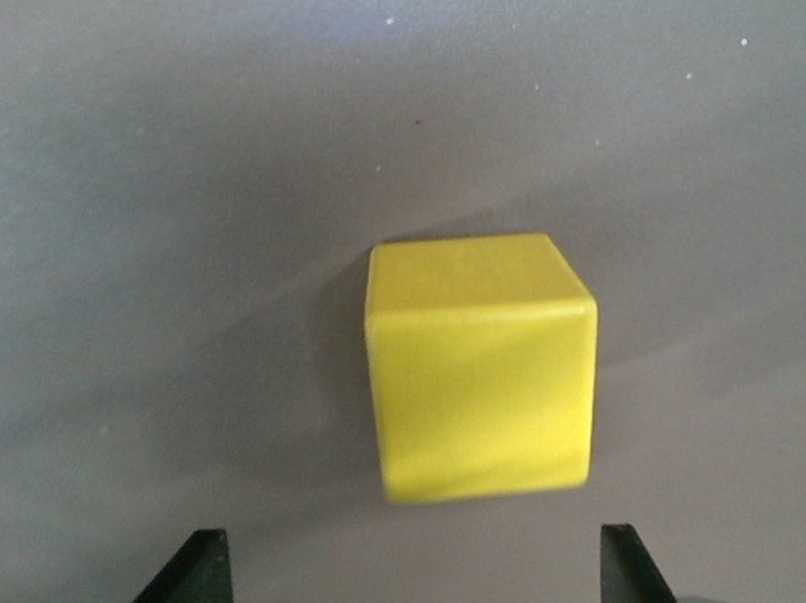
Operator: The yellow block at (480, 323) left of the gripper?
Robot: no
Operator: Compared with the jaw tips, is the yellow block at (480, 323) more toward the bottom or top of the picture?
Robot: top
